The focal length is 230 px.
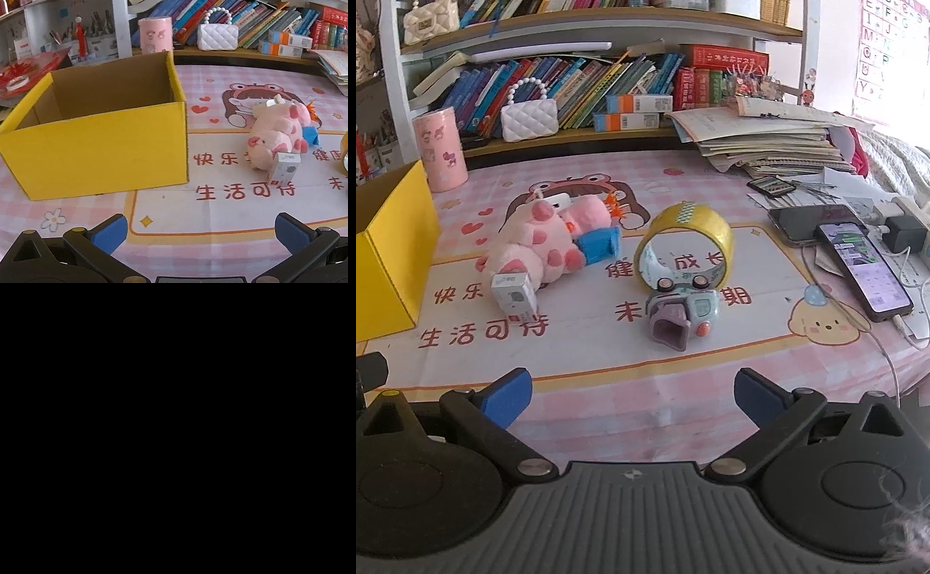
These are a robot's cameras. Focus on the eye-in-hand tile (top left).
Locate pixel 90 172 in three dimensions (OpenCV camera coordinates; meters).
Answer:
(-0.105, 0.037, 0.266)

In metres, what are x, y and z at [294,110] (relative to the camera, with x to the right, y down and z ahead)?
(0.165, -0.045, 0.281)

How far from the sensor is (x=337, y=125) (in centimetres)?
39.3

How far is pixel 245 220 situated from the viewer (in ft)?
0.800

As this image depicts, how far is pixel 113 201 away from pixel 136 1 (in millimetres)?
628

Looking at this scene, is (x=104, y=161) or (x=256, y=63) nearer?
(x=104, y=161)

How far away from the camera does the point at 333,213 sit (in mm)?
232

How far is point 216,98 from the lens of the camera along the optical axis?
19.26 inches

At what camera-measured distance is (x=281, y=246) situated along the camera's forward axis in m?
0.210

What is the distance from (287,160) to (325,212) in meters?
0.093

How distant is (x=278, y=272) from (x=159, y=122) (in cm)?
19.5

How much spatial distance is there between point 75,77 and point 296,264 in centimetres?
44.1

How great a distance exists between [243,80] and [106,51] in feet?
1.822

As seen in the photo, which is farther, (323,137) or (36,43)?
(36,43)

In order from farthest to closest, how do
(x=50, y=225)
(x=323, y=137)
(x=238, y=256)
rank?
1. (x=323, y=137)
2. (x=50, y=225)
3. (x=238, y=256)

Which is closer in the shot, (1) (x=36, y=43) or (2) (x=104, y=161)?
(2) (x=104, y=161)

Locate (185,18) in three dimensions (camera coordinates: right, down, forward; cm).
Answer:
(2.5, -40.9, 67.4)

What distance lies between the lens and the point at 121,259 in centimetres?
21.6

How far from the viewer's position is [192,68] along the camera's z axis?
2.162 feet

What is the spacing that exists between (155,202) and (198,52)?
21.36 inches

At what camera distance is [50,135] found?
0.223m

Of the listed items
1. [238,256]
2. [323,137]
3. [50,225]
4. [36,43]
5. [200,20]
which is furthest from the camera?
[36,43]

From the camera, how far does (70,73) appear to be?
1.277 ft
